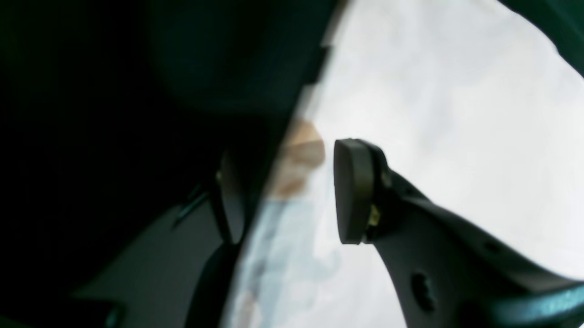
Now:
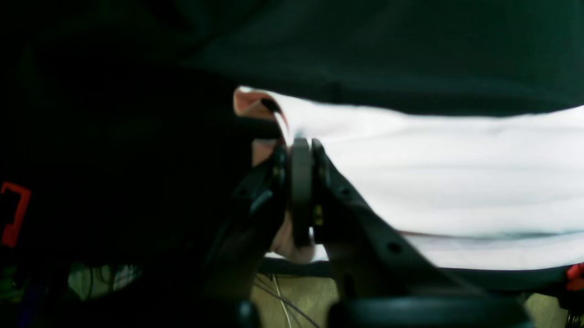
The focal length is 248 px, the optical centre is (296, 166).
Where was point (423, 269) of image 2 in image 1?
on the gripper
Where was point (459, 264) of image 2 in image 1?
out of view
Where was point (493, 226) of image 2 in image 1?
out of view
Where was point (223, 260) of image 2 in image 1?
on the gripper
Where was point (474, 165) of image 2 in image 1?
out of view
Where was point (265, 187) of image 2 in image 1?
on the gripper
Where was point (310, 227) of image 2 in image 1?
on the gripper
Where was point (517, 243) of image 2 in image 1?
out of view
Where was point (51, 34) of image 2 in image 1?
out of view
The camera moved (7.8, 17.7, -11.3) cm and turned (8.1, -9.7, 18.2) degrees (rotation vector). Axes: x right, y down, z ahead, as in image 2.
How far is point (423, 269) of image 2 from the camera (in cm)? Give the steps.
Same point in image 1: it moves with the camera, so can't triangulate
Depth ~ 5.7 cm
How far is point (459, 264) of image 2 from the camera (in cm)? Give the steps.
Same point in image 1: out of view, so can't triangulate
Depth ~ 20.9 cm
